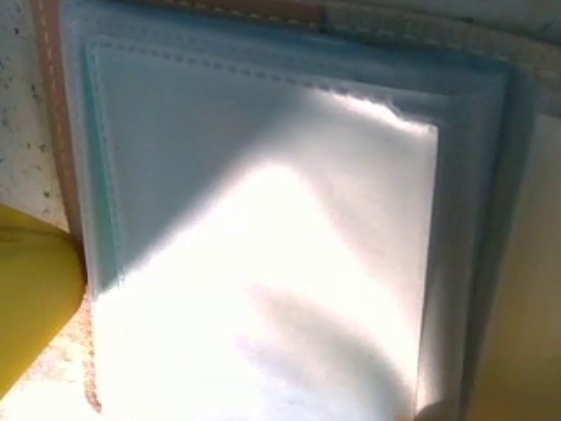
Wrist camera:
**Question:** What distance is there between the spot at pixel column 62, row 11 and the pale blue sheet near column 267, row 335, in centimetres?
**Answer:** About 6 cm.

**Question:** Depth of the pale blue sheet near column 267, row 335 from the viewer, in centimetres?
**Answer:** Roughly 10 cm from the viewpoint.

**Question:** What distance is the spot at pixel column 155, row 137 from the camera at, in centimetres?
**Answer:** 10 cm.

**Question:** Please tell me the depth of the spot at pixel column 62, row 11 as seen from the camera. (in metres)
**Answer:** Depth: 0.10 m.

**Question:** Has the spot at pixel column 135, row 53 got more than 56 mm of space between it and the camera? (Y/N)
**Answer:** Y

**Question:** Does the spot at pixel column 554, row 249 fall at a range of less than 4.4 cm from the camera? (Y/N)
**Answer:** N

